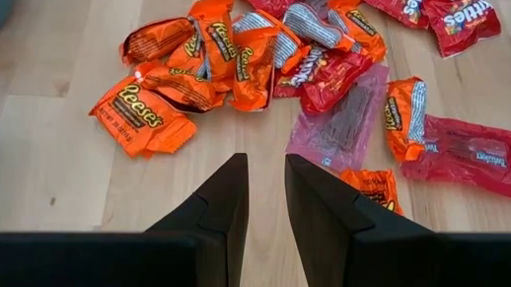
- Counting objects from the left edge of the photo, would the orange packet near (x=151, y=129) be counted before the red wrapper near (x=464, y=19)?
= yes
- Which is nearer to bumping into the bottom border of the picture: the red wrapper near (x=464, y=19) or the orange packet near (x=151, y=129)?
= the orange packet
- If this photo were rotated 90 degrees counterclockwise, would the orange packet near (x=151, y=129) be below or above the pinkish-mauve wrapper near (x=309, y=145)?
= below
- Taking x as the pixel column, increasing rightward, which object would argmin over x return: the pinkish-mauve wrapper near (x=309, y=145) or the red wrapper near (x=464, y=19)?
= the pinkish-mauve wrapper
